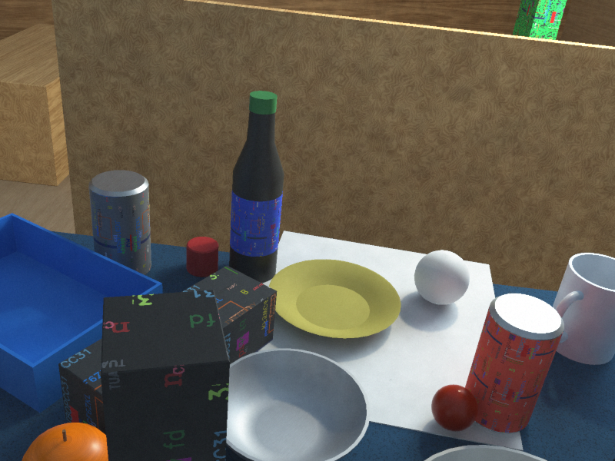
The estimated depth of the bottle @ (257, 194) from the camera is 70 cm.
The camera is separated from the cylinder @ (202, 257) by 75 cm.
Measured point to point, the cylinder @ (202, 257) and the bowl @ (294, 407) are 24 cm apart.
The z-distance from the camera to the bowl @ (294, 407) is 59 cm.
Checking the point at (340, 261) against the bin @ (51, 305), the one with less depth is the bin @ (51, 305).
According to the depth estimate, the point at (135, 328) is 36 cm from the camera.
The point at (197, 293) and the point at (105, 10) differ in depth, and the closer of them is the point at (197, 293).
